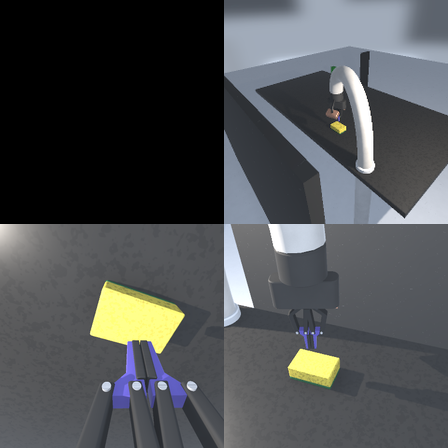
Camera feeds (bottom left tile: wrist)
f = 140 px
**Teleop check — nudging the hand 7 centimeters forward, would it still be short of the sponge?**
nope

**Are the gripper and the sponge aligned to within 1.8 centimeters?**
yep

